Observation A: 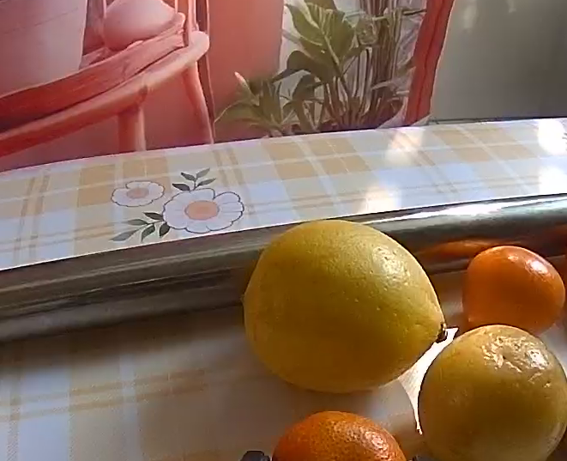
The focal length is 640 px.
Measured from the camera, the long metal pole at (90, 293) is 0.224 metres away.
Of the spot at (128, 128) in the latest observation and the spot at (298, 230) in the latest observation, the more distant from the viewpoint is the spot at (128, 128) in the latest observation.
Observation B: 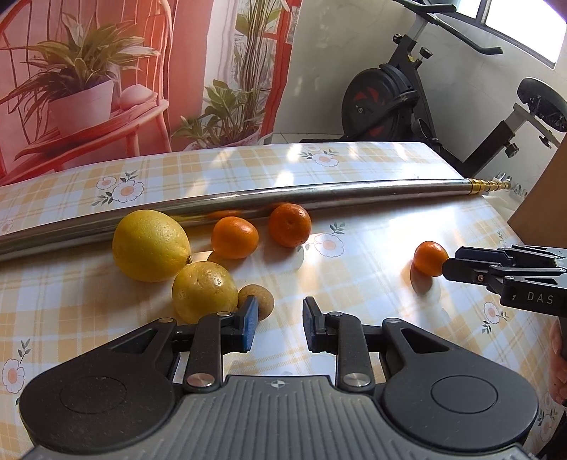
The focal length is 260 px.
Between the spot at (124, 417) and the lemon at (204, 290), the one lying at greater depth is the lemon at (204, 290).
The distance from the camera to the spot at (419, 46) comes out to 0.875 metres.
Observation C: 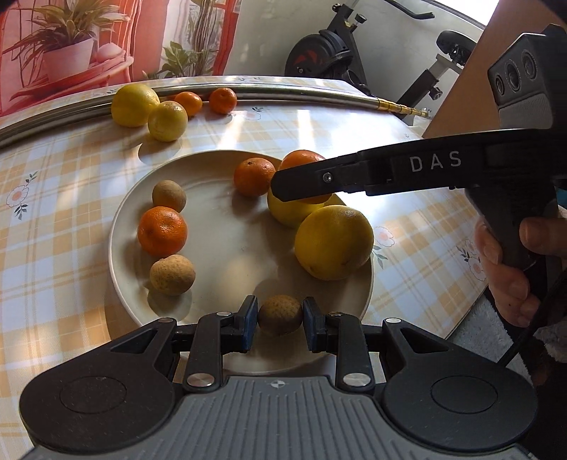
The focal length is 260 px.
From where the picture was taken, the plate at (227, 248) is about 0.201 metres away.
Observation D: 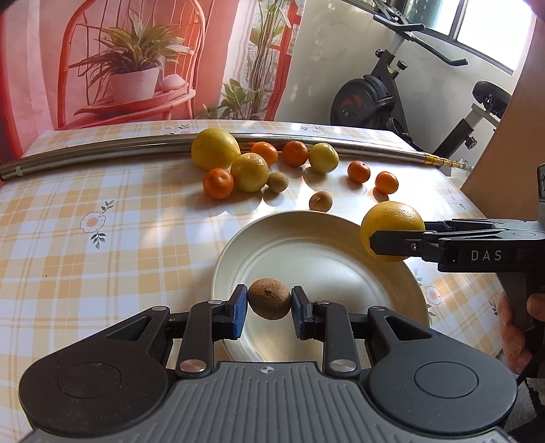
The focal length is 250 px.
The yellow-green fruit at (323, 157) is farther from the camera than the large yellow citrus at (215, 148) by 0.059 metres.
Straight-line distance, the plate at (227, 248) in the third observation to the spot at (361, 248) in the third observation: 0.099 metres.
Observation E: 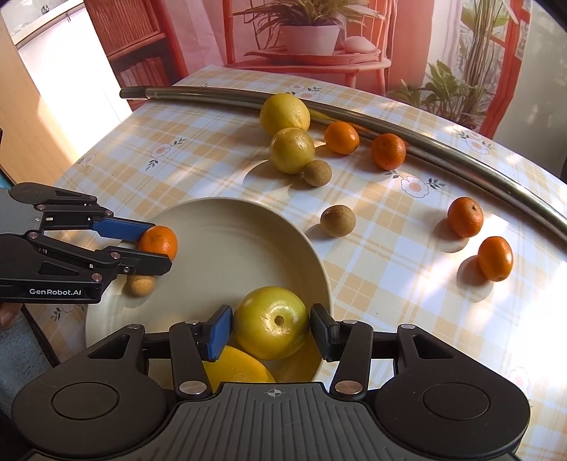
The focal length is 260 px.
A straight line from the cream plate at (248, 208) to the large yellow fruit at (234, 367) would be 0.130 metres long.
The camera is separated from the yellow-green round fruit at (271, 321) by 0.130 metres.
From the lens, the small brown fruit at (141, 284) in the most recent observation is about 0.197 metres away.
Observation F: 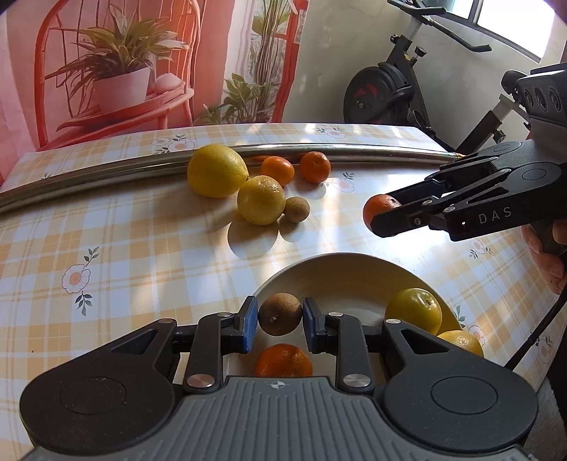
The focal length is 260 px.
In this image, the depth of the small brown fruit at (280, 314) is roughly 0.141 metres.
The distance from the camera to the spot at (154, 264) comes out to 0.210 metres.
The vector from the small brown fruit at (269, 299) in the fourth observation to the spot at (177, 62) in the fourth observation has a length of 0.687 metres.
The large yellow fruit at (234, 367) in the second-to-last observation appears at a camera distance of 0.128 metres.
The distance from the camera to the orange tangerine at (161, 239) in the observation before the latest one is 0.200 metres.
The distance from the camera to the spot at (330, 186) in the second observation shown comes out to 0.274 metres.
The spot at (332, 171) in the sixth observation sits 0.352 metres from the camera.
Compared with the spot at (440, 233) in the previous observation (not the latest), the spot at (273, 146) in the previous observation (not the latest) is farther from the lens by 0.036 metres.
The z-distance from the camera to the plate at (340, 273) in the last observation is 0.216 metres.
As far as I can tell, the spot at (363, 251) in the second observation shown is 0.260 metres from the camera.
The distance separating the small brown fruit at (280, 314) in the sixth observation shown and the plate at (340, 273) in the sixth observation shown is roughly 0.091 metres.
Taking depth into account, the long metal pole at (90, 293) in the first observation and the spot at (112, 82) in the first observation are 0.390 metres apart.
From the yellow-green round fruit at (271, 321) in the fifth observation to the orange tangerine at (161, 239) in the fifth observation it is 0.121 metres.
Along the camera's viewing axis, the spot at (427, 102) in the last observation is 1.101 metres out.
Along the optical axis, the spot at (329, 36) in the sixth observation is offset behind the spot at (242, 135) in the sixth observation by 0.717 metres.
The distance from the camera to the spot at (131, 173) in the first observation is 0.342 metres.
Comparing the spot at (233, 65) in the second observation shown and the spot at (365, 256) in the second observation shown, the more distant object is the spot at (233, 65) in the second observation shown.
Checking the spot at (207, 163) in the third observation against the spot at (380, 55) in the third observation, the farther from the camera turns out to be the spot at (380, 55) in the third observation.
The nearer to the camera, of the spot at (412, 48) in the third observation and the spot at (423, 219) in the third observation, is the spot at (423, 219) in the third observation.
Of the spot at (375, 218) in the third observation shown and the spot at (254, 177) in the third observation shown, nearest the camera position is the spot at (254, 177) in the third observation shown.
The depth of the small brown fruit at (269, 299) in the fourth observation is 0.141 metres.
